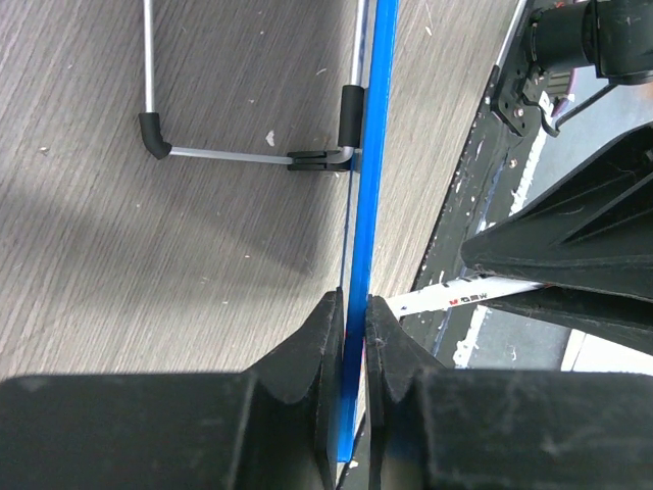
Of the two, point (407, 27) and point (257, 254), the farther is point (407, 27).
distance from point (22, 172) to point (197, 338) is roughly 13.8 centimeters
Looking through the camera, point (366, 126) is about 11.9 centimeters away.
Looking through the camera, point (608, 137) is about 62.4 centimeters away.
Between point (22, 172) and point (197, 338), the greater distance from the camera belongs to point (197, 338).
The camera's distance to point (310, 21) comes out to 31.1 centimeters.
